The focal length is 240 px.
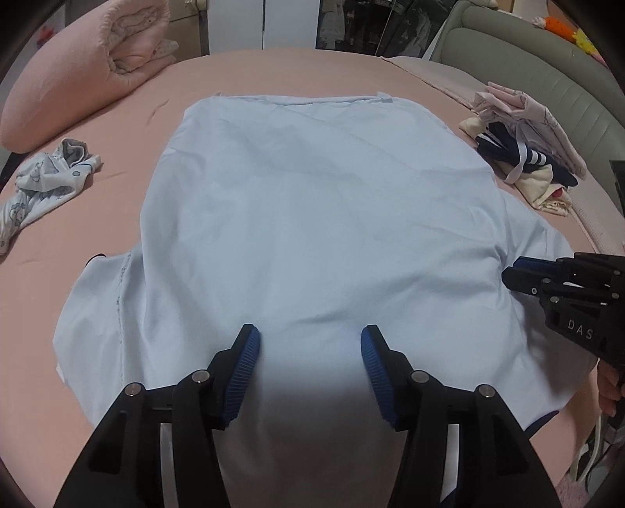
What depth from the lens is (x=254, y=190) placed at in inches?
5.94

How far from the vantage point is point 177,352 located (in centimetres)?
10.7

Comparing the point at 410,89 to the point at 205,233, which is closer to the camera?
the point at 205,233

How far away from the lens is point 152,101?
318 millimetres

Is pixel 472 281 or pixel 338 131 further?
pixel 338 131

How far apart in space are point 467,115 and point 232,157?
576 mm

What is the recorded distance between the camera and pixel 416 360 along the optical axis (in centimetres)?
10.8

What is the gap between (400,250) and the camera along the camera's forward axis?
132mm

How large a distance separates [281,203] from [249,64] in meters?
0.64

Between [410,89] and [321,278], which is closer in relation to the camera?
[321,278]

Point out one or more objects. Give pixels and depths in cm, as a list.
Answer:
- shirt (313,219): 14.0 cm

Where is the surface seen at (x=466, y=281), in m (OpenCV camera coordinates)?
(0.094, 0.010, 0.121)

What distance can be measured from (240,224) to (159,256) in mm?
59

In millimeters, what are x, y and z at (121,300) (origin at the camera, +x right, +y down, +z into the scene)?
(-122, 22, 118)

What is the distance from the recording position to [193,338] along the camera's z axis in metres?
0.11

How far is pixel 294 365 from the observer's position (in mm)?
102

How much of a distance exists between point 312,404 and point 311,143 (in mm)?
192

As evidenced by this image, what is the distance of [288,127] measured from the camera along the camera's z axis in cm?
21.3
